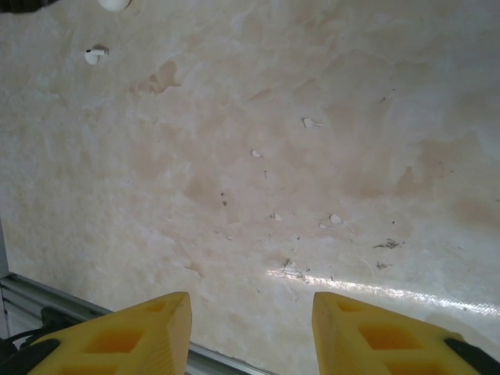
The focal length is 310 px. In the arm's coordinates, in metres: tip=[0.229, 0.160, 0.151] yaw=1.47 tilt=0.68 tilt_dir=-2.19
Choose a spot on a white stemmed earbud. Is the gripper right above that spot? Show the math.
White stemmed earbud: at (92, 54)
Where the gripper would land: (371, 219)
Offset right in the picture: about -0.305 m
Offset up in the picture: about 0.157 m
Picture right, in the arm's axes = (cos(yaw), sin(yaw)) = (cos(1.47), sin(1.47)) = (0.101, 0.995)
Picture up, in the arm's axes = (-sin(yaw), cos(yaw)) = (-0.995, 0.101)
Move = offset right * picture right + offset up * picture up = -0.305 * (0.101, 0.995) + 0.157 * (-0.995, 0.101) = (-0.187, -0.288) m
Goal = tip + move = (0.229, 0.160) + (-0.187, -0.288) = (0.042, -0.128) m
Distance to move = sqrt((-0.187)^2 + (-0.288)^2) = 0.343 m
Lined up (within 0.02 m)? 0.343 >= 0.02, so no
